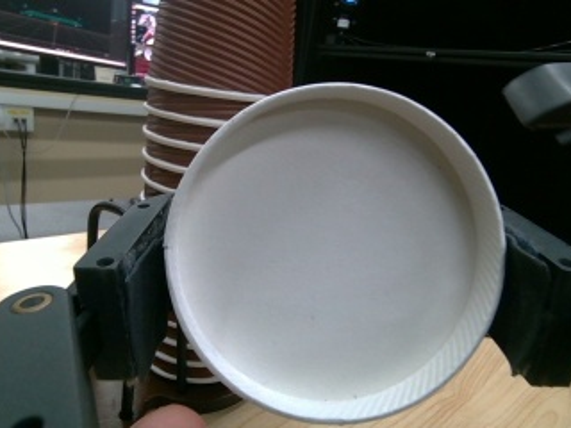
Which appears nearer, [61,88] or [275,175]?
[275,175]

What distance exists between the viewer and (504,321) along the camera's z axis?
0.085 m

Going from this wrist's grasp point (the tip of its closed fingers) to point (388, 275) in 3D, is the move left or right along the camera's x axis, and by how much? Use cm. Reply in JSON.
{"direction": "right", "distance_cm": 1.7}

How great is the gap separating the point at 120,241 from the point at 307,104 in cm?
4.9

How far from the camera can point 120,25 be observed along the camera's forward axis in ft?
5.725

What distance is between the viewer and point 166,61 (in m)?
0.202

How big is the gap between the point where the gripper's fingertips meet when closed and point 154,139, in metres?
0.137

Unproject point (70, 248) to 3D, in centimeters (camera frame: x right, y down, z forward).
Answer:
(-24.9, 4.0, 43.9)

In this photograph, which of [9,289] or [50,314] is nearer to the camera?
[50,314]

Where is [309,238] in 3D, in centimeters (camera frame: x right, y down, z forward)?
(0.6, 0.6, 9.0)

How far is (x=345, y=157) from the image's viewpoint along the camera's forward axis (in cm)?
8.9

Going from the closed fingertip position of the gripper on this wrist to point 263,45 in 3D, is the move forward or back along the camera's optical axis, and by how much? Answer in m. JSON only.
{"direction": "forward", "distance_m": 0.086}

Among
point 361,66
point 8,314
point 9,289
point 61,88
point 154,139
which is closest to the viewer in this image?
point 8,314

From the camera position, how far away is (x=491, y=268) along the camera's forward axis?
0.083 metres

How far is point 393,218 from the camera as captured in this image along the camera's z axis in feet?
0.296

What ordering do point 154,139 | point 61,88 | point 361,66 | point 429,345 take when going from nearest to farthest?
1. point 429,345
2. point 154,139
3. point 61,88
4. point 361,66

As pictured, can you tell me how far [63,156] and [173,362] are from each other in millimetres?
1406

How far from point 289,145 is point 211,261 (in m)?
0.032

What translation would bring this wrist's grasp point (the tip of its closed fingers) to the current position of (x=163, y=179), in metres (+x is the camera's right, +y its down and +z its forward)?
(-0.076, -0.027, 0.103)

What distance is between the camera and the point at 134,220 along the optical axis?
87 mm

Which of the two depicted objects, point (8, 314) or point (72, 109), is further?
point (72, 109)

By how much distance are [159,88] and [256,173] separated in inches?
5.65

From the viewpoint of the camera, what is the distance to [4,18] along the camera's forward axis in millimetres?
1418

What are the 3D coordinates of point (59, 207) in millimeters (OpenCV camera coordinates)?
(-1321, -37, 2219)

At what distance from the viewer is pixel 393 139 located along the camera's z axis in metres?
0.089

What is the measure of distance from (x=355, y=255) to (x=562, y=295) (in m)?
0.039

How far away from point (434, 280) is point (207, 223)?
2.10 inches
